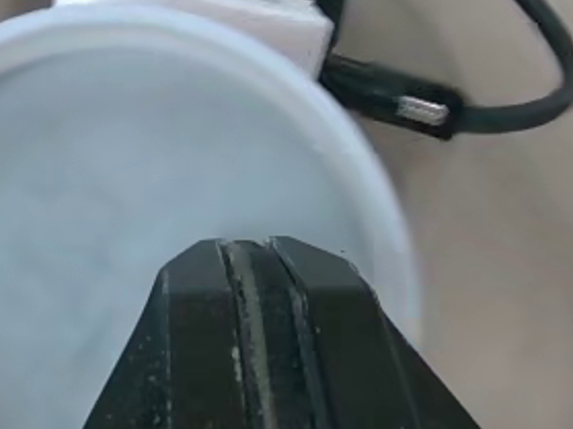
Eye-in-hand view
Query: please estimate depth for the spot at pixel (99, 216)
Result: 4.1 inches.
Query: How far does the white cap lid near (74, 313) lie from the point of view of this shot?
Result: 4.1 inches.
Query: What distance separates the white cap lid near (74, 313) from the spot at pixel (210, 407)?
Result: 1.8 inches.
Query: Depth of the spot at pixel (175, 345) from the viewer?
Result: 2.7 inches.
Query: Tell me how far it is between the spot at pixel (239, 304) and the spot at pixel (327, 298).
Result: 0.3 inches.
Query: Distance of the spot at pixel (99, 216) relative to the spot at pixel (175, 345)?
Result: 1.6 inches.
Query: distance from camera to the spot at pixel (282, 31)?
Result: 5.5 inches.
